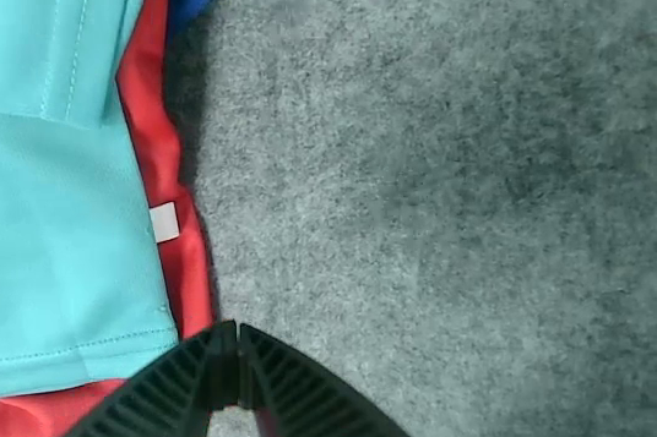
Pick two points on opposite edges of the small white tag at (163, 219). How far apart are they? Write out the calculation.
Real size ~ 1.3 cm
Opposite edges: (161, 206), (168, 240)
Size in pixels = sqrt((168 - 161)**2 + (240 - 206)**2) = 35 px
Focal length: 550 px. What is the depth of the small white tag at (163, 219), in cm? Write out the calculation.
Depth = focal length * real size / size in pixels = 550 * 1.3 / 35 = 20.4 cm
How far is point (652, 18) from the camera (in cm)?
17.7
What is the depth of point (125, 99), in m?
0.18
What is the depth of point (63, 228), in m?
0.19
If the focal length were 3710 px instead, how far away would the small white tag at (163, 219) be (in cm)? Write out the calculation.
Depth = focal length * real size / size in pixels = 3710 * 1.3 / 35 = 137.8 cm
